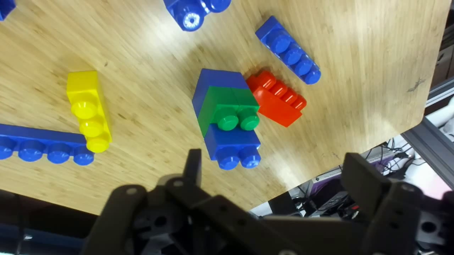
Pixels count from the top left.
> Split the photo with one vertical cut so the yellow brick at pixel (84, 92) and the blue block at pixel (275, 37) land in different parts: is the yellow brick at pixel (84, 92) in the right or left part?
Left
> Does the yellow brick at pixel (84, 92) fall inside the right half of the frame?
No
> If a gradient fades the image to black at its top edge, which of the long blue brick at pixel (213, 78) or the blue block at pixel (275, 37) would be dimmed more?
The blue block
